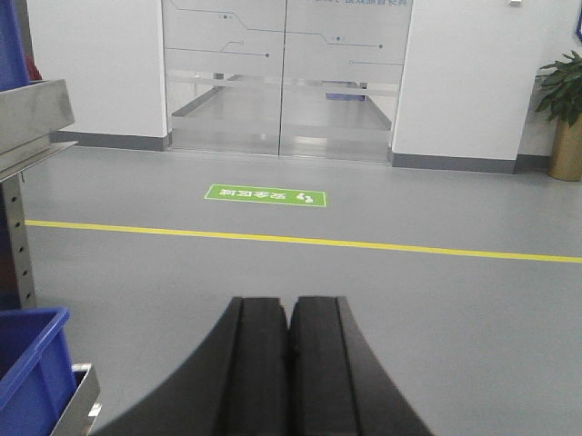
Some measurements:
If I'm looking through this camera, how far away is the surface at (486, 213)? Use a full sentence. The range from the camera to the surface at (486, 213) is 2.75 meters.
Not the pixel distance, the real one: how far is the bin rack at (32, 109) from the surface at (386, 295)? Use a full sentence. The bin rack at (32, 109) and the surface at (386, 295) sit about 1.53 meters from each other.
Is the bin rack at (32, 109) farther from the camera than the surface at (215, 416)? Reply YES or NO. YES
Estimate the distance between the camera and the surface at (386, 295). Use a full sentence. Measured from the camera, the surface at (386, 295) is 1.84 meters away.
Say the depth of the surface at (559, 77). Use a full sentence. The range from the camera to the surface at (559, 77) is 3.31 meters.
